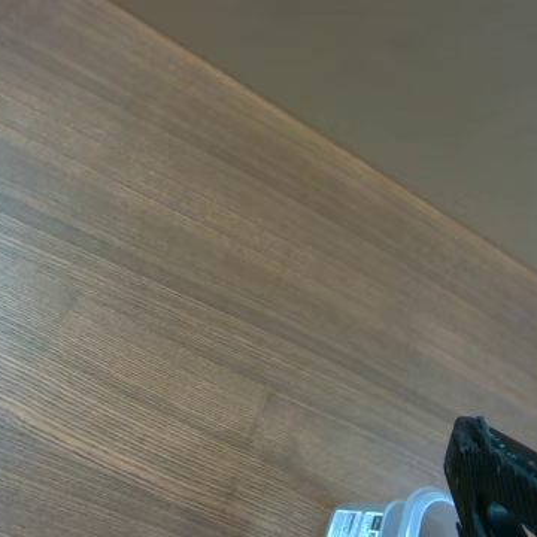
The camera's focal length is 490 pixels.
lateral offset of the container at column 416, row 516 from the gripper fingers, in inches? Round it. 5 inches to the right
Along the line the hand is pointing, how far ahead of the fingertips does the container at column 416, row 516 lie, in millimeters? 116 millimeters
